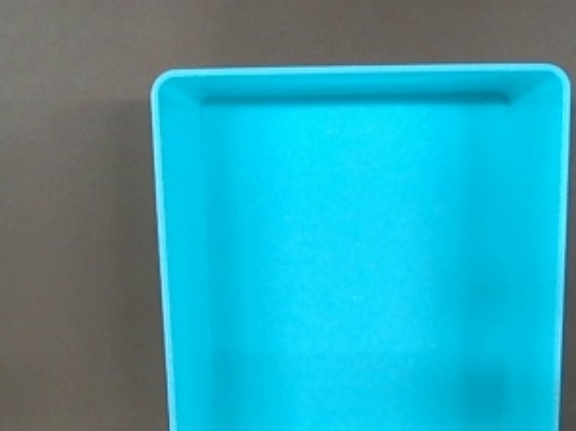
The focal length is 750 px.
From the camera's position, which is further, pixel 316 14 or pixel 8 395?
pixel 8 395

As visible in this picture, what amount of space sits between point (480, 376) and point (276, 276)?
165mm

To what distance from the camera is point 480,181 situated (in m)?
0.52

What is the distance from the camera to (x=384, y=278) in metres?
0.53

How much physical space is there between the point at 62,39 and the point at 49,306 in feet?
0.62

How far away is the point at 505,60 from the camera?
1.660ft

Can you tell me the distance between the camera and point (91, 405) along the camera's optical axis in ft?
1.80

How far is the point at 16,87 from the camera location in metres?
0.53

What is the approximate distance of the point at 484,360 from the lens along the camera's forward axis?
20.87 inches

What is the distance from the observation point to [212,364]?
21.35 inches

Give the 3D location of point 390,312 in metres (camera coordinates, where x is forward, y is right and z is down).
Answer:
(0.531, 0.074, 0.070)

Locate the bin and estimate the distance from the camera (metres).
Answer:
(363, 76), 0.430 metres

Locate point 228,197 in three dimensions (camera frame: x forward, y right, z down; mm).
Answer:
(528, -41, -12)

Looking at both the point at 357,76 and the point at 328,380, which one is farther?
the point at 328,380

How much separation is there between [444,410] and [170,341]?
0.698 feet

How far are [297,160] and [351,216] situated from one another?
0.05 meters

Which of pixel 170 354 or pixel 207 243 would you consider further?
pixel 207 243

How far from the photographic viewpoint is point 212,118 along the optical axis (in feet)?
1.72
